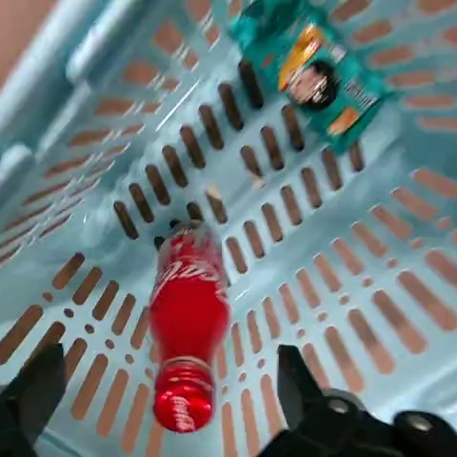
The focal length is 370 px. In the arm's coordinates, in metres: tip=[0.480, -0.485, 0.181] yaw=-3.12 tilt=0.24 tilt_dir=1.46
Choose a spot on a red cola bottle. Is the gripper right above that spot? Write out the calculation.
Red cola bottle: pixel (187, 347)
Spot straight below the gripper: (184, 278)
Error right in the image ≈ 0.004 m
Error up in the image ≈ -0.013 m
Image right, in the arm's axes = (cos(yaw), sin(yaw)) = (cos(-3.12), sin(-3.12)) = (-1.000, -0.022)
Image up, in the arm's axes = (-sin(yaw), cos(yaw)) = (0.022, -1.000)
Move = error right × image right + error up × image up = 0.004 × (-1.000, -0.022) + (-0.013) × (0.022, -1.000) = (-0.004, 0.013) m
Goal = tip + move = (0.480, -0.485) + (-0.004, 0.013) = (0.476, -0.472) m
Distance to move = √((-0.004)² + 0.013²) = 0.014 m
Lined up (within 0.02 m)? 0.014 < 0.02, so yes
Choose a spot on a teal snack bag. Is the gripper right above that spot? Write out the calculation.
Teal snack bag: pixel (310, 67)
Spot straight below the gripper: (184, 278)
Error right in the image ≈ 0.082 m
Error up in the image ≈ 0.119 m
Image right, in the arm's axes = (cos(yaw), sin(yaw)) = (cos(-3.12), sin(-3.12)) = (-1.000, -0.022)
Image up, in the arm's axes = (-sin(yaw), cos(yaw)) = (0.022, -1.000)
Move = error right × image right + error up × image up = 0.082 × (-1.000, -0.022) + 0.119 × (0.022, -1.000) = (-0.079, -0.121) m
Goal = tip + move = (0.480, -0.485) + (-0.079, -0.121) = (0.401, -0.606) m
Distance to move = √((-0.079)² + (-0.121)²) = 0.145 m
Lined up (within 0.02 m)? 0.145 ≥ 0.02, so no
